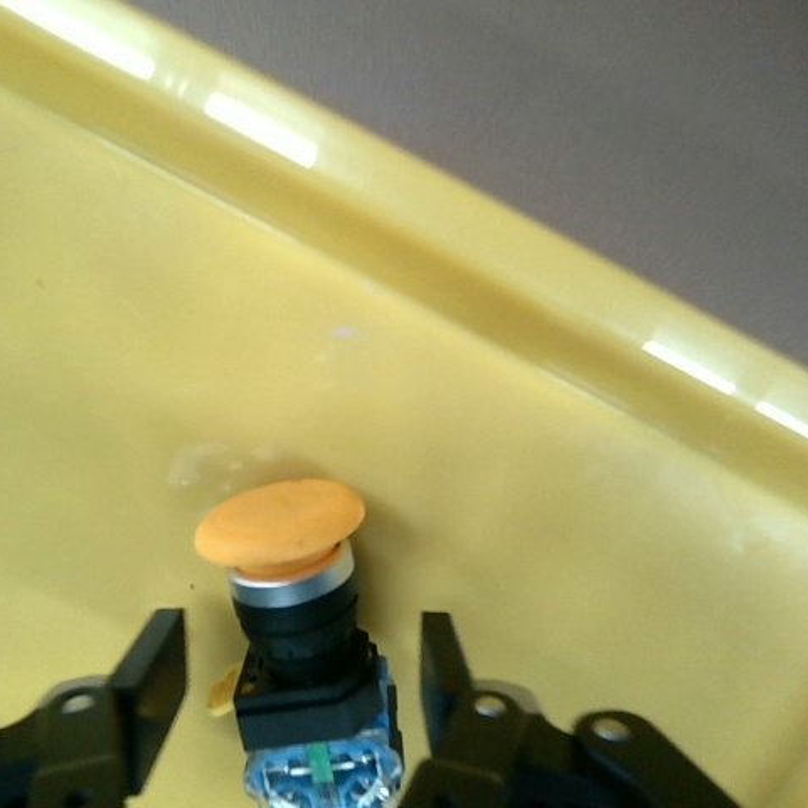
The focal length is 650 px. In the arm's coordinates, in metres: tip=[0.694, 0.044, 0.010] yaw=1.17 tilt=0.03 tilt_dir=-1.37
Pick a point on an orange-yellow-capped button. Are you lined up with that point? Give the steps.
Orange-yellow-capped button: at (287, 566)
Where the gripper would land: (306, 643)
Gap right in the picture ≈ -0.002 m
Gap up in the picture ≈ 0.026 m
Picture right, in the arm's axes = (cos(yaw), sin(yaw)) = (cos(1.17), sin(1.17)) = (0.390, 0.921)
Picture up, in the arm's axes = (-sin(yaw), cos(yaw)) = (-0.921, 0.390)
Move = gap right × picture right + gap up × picture up = -0.002 × (0.390, 0.921) + 0.026 × (-0.921, 0.390) = (-0.025, 0.008) m
Goal = tip + move = (0.694, 0.044) + (-0.025, 0.008) = (0.669, 0.052) m
Distance to move = √((-0.025)² + 0.008²) = 0.026 m
Lined up (within 0.02 m)? 0.026 ≥ 0.02, so no
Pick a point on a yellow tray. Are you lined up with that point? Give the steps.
Yellow tray: at (59, 337)
Where the gripper would land: (306, 643)
Gap right in the picture ≈ -0.061 m
Gap up in the picture ≈ 0.077 m
Picture right, in the arm's axes = (cos(yaw), sin(yaw)) = (cos(1.17), sin(1.17)) = (0.390, 0.921)
Picture up, in the arm's axes = (-sin(yaw), cos(yaw)) = (-0.921, 0.390)
Move = gap right × picture right + gap up × picture up = -0.061 × (0.390, 0.921) + 0.077 × (-0.921, 0.390) = (-0.095, -0.026) m
Goal = tip + move = (0.694, 0.044) + (-0.095, -0.026) = (0.599, 0.018) m
Distance to move = √((-0.095)² + (-0.026)²) = 0.098 m
Lined up (within 0.02 m)? 0.098 ≥ 0.02, so no
